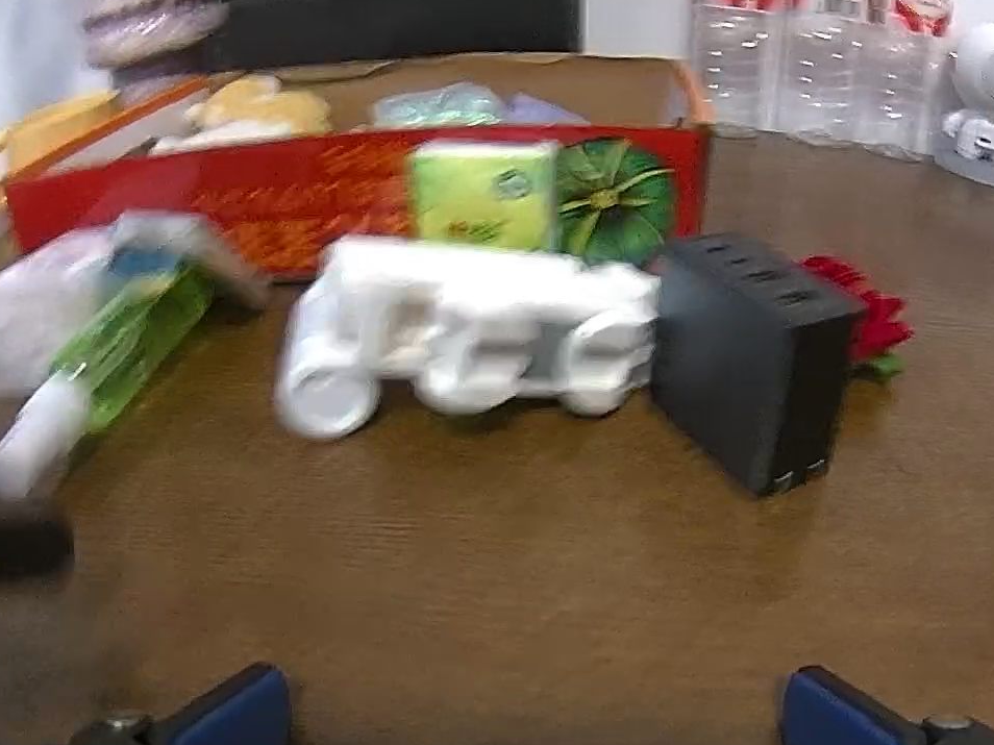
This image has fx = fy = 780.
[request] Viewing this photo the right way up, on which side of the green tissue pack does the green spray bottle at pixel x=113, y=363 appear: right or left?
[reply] Left.
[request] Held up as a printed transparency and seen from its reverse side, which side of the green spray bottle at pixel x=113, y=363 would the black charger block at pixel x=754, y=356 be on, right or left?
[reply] Left.
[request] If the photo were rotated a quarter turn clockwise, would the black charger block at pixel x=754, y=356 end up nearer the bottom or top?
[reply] Bottom.
